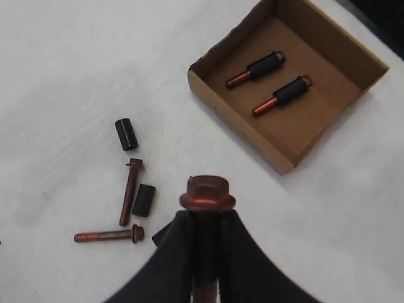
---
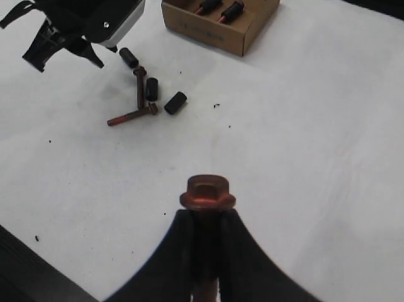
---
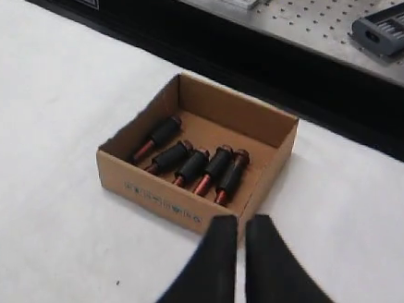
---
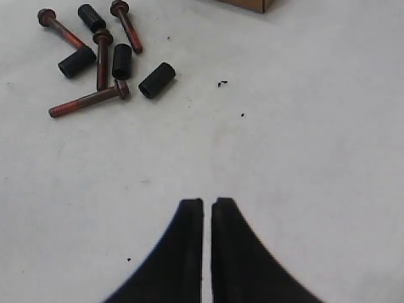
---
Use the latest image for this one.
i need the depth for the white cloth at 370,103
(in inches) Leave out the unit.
13.6

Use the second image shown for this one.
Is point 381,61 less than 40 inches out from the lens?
yep

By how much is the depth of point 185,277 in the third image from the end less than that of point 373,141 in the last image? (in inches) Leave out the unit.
10.2

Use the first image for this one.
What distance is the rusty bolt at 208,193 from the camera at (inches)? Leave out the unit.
4.0

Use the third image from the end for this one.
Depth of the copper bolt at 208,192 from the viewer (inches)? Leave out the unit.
4.1

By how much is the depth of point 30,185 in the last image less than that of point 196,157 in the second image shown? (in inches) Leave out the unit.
3.0

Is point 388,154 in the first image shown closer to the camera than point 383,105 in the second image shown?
yep

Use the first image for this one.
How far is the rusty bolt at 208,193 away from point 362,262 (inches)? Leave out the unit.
12.2

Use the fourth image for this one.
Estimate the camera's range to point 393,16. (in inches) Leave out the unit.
15.6

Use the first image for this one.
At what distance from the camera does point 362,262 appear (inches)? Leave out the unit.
13.1

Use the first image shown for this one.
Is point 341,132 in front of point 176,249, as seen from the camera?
nope

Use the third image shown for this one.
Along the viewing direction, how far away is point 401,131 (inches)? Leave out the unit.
20.6

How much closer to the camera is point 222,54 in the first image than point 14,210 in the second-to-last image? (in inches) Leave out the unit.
3.1

